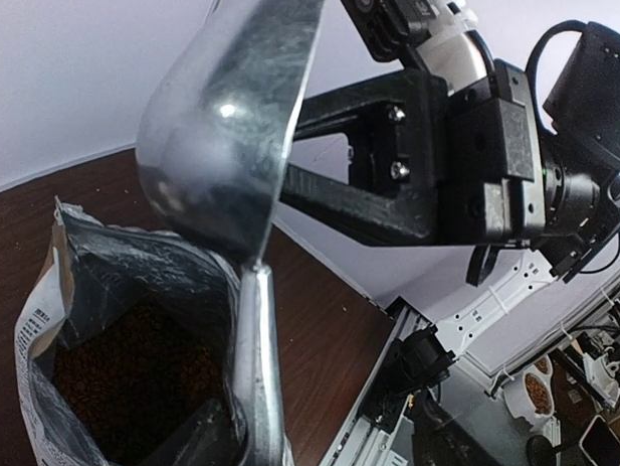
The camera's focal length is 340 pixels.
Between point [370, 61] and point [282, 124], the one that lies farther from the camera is point [370, 61].
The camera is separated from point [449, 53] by 13cm.
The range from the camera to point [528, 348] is 60cm.
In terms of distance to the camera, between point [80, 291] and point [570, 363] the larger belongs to point [570, 363].
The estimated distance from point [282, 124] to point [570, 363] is 128cm.
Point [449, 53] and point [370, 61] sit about 50cm from each other.
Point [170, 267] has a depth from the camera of 19cm.
